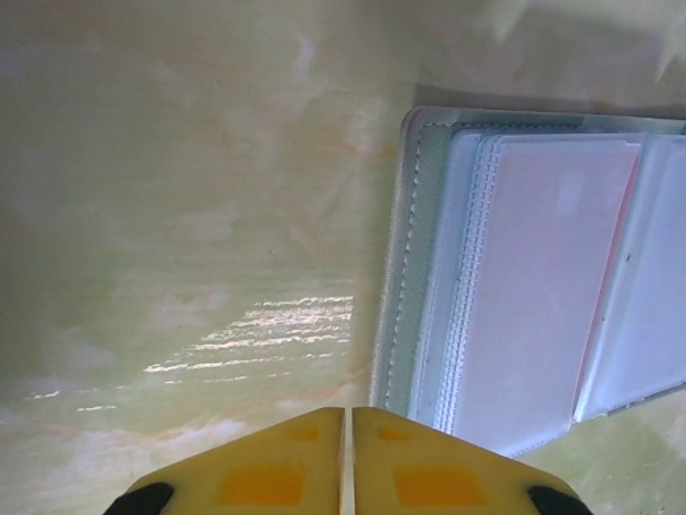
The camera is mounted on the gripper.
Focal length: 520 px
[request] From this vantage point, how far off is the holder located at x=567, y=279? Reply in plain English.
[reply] Somewhere near 5.5 inches.
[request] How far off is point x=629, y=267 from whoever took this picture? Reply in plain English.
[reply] The depth is 6.1 inches.
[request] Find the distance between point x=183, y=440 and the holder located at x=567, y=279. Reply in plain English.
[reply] About 4.1 inches apart.
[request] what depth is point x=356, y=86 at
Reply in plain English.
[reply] 4.1 inches from the camera.
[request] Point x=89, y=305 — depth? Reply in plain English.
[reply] It's roughly 3.7 inches from the lens.
